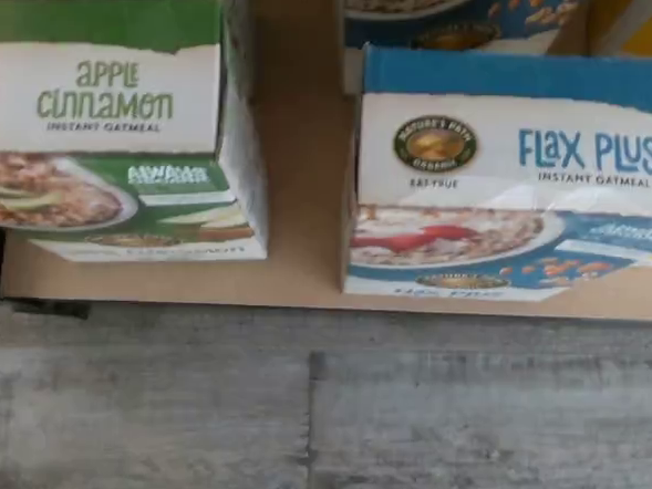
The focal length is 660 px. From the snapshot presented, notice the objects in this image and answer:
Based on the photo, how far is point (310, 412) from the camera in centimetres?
49.7

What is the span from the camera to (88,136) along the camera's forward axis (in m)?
0.240

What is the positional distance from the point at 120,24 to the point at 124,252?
0.556 ft

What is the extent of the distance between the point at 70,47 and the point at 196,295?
21.6 cm

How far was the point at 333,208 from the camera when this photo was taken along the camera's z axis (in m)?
0.439

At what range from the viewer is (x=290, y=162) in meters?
0.445

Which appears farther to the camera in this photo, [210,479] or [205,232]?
[210,479]

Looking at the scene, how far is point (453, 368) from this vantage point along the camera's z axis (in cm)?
50.0

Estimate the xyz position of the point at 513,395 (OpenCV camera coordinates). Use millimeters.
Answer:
(139, 112, 497)

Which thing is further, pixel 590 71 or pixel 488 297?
pixel 488 297

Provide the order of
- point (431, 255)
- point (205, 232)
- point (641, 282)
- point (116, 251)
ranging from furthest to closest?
point (641, 282) → point (116, 251) → point (205, 232) → point (431, 255)

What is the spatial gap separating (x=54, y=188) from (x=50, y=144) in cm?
2.7

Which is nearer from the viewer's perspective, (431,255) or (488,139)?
(488,139)

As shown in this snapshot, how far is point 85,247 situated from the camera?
0.371 meters

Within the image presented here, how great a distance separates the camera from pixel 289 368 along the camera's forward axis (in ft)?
1.650

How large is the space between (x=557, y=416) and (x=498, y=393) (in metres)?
0.045

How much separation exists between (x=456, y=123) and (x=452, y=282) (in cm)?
13.2

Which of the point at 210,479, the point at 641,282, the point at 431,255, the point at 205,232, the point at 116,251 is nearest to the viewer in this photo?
the point at 431,255

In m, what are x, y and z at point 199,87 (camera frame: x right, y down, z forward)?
(-0.046, -0.057, 0.244)

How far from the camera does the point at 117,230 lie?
13.05 inches

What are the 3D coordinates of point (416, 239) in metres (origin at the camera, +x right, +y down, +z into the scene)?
(0.037, -0.002, 0.274)

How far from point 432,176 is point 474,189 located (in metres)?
0.015

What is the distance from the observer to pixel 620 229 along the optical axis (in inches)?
9.59
